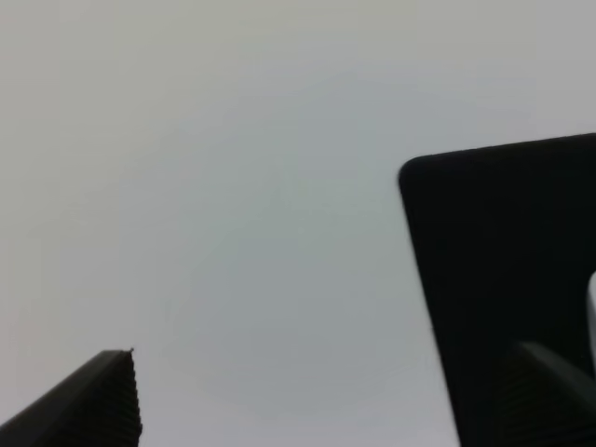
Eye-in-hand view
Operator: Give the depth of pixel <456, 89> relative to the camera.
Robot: The depth is 38.6 centimeters.
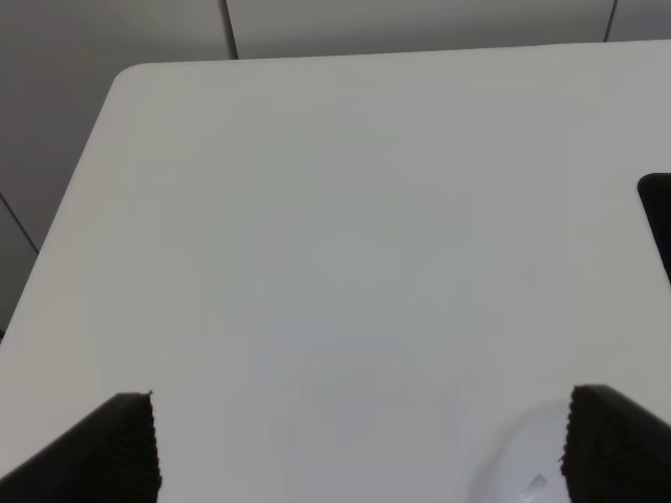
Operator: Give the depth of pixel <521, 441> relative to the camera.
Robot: The depth is 37.1 centimeters.
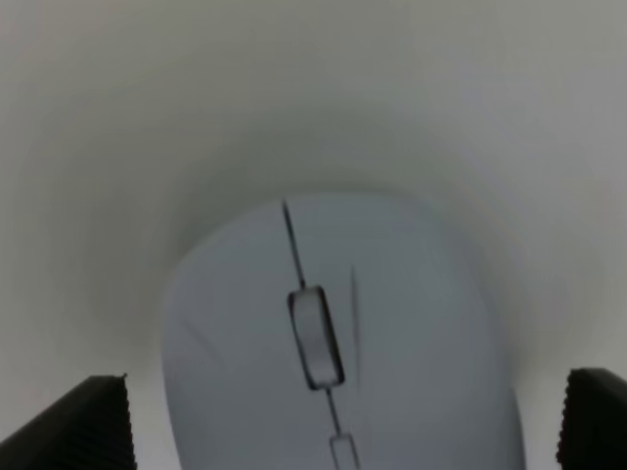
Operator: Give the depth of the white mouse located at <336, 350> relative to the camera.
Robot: The depth is 11.4 centimeters.
